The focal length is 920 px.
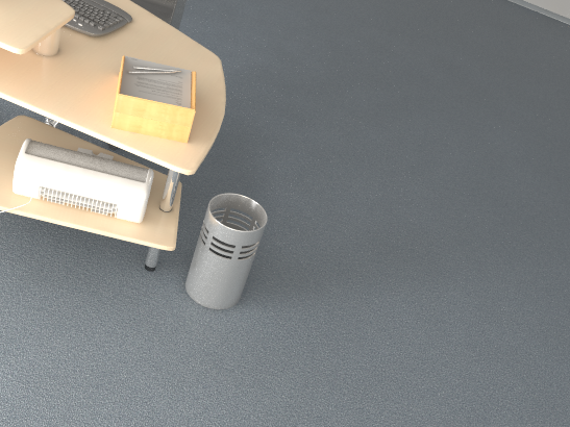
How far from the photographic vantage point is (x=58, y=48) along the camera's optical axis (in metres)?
2.95

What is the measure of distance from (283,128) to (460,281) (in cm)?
115

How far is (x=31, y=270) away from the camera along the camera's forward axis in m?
3.18

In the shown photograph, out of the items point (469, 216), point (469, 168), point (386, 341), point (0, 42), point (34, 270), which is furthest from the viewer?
point (469, 168)

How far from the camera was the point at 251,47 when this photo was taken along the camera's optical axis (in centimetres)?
497

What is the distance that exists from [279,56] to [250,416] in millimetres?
2522

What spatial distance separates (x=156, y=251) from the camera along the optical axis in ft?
10.8

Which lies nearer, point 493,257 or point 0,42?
point 0,42

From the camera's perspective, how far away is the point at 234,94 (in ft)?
14.9

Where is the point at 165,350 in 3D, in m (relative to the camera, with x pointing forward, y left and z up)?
(3.06, 0.40, -0.46)

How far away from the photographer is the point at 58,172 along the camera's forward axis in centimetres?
296

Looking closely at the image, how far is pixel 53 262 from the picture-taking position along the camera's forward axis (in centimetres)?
324

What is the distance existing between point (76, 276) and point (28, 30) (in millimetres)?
929

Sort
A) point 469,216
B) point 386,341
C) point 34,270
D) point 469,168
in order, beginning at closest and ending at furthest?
point 34,270
point 386,341
point 469,216
point 469,168

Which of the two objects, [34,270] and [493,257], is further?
[493,257]

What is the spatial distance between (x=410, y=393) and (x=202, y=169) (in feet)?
4.41

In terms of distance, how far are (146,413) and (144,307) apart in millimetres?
470

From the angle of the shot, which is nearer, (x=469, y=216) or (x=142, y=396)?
(x=142, y=396)

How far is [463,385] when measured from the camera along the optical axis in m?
3.34

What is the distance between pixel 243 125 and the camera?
4.32 metres

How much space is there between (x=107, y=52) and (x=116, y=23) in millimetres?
174

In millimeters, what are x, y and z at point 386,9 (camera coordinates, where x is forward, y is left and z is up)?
(5902, -638, 1287)

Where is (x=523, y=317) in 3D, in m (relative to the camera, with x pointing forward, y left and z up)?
(3.77, -0.97, -0.42)
